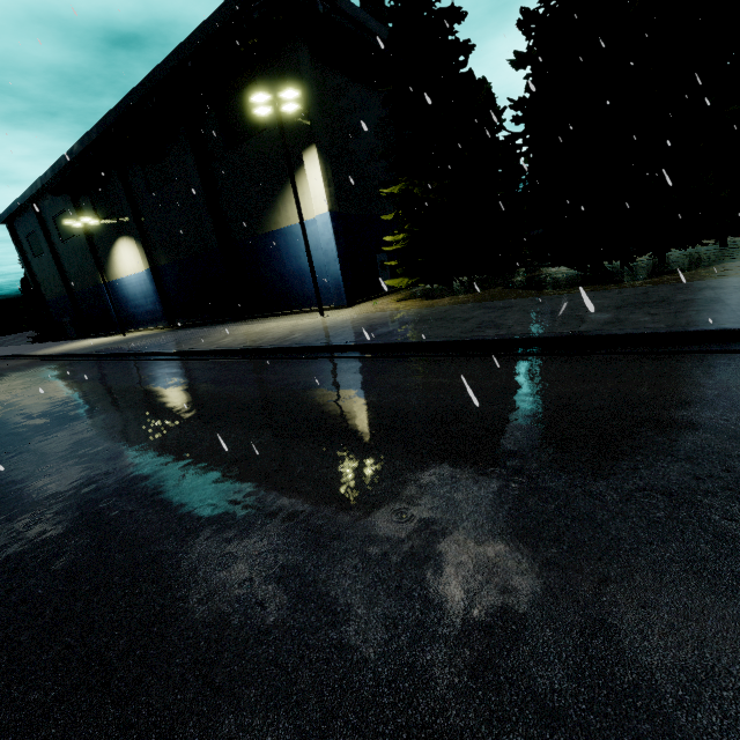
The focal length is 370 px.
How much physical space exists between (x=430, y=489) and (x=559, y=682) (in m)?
1.89

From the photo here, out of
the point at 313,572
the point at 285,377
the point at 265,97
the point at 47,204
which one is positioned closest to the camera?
the point at 313,572

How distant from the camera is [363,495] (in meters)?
3.87

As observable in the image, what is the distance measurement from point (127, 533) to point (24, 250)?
6190 cm

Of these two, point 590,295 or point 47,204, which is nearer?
point 590,295

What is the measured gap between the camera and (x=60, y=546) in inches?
157

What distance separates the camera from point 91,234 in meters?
36.0

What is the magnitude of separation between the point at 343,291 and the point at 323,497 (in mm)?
18036

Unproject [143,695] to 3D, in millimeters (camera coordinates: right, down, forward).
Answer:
(-1403, 2021, 2297)

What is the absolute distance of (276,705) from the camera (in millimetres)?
2102

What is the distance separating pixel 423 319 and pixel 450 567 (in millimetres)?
9720

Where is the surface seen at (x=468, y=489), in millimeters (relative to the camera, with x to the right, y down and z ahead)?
(974, 1179, 3646)

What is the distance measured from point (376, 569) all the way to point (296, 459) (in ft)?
7.48

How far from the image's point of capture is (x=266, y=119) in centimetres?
2066

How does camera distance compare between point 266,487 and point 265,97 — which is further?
point 265,97

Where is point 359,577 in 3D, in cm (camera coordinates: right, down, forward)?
(-9, 161, 286)

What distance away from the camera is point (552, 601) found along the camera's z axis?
2.39 m

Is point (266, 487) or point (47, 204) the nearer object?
point (266, 487)

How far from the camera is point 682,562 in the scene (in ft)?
8.16

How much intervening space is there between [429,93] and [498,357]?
55.5ft

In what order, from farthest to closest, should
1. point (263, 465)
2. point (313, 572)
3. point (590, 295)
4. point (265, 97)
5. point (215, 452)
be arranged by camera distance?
point (265, 97)
point (590, 295)
point (215, 452)
point (263, 465)
point (313, 572)

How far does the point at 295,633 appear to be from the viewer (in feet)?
8.25

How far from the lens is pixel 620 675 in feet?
6.36
